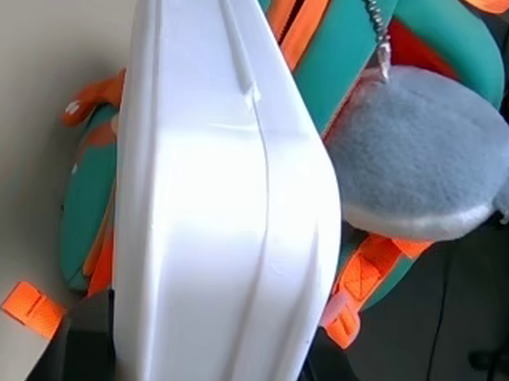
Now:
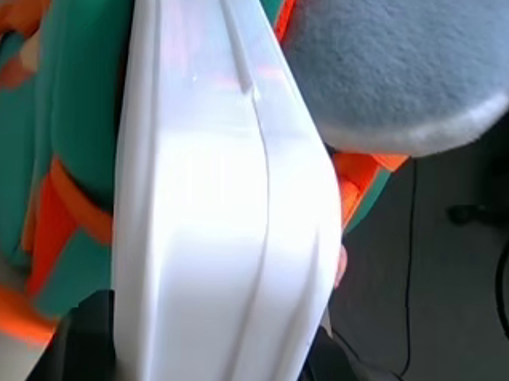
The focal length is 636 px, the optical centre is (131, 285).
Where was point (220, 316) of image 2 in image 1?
moved
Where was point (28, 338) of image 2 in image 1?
hidden
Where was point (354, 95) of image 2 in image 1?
[377, 187]
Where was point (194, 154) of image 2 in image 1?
moved
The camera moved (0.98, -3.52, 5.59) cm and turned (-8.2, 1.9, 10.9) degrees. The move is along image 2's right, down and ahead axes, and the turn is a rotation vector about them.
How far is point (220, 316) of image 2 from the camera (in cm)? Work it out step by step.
Same point in image 1: it moved, so can't triangulate
Estimated depth ≈ 8.6 cm
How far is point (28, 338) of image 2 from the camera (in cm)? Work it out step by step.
Same point in image 1: hidden, so can't triangulate
Estimated depth ≈ 34.4 cm
